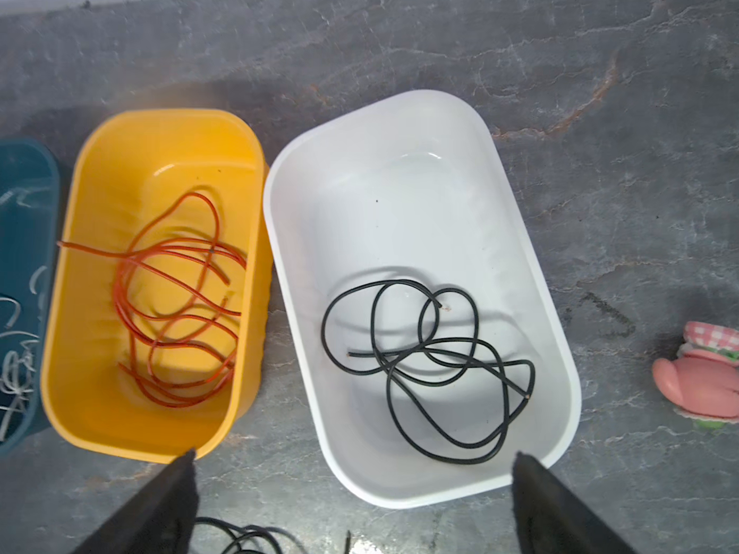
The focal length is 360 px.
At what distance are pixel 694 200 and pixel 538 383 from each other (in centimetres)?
18.4

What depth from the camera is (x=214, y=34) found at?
1.154 ft

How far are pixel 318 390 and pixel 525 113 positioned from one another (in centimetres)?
26.5

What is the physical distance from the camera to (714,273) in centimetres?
27.5

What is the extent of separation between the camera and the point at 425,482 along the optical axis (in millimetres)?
233

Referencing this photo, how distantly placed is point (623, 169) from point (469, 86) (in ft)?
0.450

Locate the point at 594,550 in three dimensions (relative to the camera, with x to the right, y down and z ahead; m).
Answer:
(0.040, 0.046, 0.067)

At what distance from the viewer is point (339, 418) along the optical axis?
0.257m

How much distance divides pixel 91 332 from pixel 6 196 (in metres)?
0.195

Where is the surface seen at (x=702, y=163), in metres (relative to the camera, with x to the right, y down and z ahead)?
(0.253, -0.081, 0.284)

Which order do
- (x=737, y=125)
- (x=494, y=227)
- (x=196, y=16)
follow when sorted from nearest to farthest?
(x=494, y=227)
(x=737, y=125)
(x=196, y=16)

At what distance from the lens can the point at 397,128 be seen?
27.1 cm

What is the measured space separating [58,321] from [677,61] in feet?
1.722

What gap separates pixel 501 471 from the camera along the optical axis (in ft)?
0.721

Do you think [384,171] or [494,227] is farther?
[384,171]

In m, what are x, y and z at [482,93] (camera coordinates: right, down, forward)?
(0.095, -0.148, 0.309)

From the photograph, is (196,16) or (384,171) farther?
(196,16)

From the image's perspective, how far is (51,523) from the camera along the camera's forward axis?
0.319m

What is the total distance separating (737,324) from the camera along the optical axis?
26.9 cm

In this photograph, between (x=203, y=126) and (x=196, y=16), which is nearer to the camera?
(x=203, y=126)

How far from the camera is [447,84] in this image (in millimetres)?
314

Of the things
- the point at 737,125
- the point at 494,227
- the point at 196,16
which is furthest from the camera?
the point at 196,16

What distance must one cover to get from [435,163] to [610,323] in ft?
0.579
